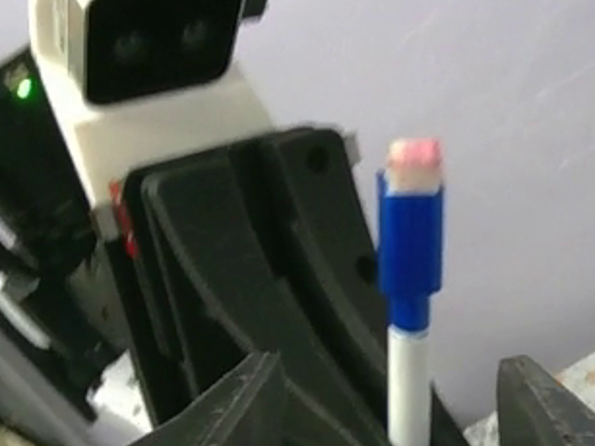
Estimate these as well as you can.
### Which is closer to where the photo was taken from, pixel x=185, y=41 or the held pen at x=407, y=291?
the held pen at x=407, y=291

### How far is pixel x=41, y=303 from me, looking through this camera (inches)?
Depth: 13.2 in.

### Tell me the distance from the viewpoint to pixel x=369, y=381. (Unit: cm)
The depth is 20.7 cm.

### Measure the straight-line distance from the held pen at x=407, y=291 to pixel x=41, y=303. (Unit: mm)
The distance is about 207 mm.

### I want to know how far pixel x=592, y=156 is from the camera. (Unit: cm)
Maybe 71.7 cm.

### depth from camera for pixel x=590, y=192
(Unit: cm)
It's roughly 72.6 cm from the lens.

